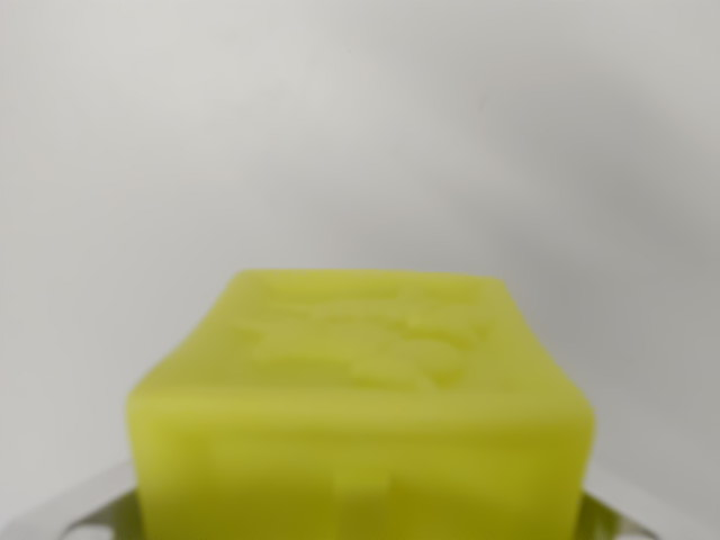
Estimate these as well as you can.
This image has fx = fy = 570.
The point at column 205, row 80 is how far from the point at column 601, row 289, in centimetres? about 24.6 cm
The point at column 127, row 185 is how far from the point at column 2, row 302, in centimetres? about 10.4 cm
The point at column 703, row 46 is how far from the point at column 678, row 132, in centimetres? about 4.3 cm
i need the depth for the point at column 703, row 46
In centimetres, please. about 29.1 cm
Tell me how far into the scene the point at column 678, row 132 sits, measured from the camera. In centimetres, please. about 30.2 cm
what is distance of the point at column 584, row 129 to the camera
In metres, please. about 0.303 m
